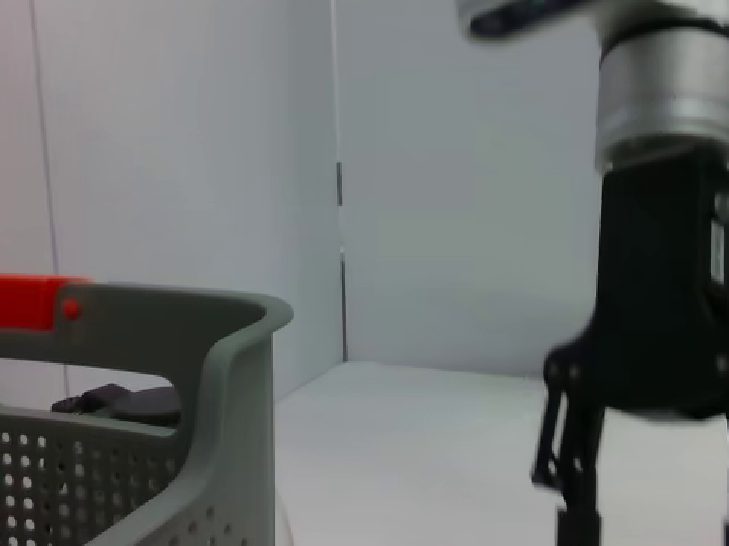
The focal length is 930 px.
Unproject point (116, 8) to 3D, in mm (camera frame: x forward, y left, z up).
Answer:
(619, 165, 176)

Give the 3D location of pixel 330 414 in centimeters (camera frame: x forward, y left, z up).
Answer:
(78.2, 2.9, -11.9)

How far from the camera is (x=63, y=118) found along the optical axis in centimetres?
57.7

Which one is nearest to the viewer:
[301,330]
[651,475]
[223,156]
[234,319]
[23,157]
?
[234,319]

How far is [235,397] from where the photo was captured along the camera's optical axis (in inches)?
11.67

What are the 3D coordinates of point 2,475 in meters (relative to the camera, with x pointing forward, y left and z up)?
(0.428, 0.164, -0.092)

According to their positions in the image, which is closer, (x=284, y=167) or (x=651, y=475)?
(x=651, y=475)

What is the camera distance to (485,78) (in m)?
0.85

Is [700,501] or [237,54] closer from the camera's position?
[700,501]

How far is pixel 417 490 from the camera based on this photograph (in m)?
0.63

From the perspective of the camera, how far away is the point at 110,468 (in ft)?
1.33

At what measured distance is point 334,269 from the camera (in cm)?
92.2

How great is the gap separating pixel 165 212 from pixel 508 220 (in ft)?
1.12

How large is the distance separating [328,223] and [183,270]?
0.24 metres

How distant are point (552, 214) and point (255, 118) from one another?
0.28 meters

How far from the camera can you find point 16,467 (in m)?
0.42

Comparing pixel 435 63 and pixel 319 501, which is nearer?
pixel 319 501

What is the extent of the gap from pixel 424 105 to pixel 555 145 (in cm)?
12.9

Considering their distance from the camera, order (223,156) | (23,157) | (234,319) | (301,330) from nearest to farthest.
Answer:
(234,319) < (23,157) < (223,156) < (301,330)

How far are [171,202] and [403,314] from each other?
1.029ft

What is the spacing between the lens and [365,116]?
2.955 ft

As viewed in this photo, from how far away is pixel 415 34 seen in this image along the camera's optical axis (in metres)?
0.87

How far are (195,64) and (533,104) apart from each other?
0.31 metres
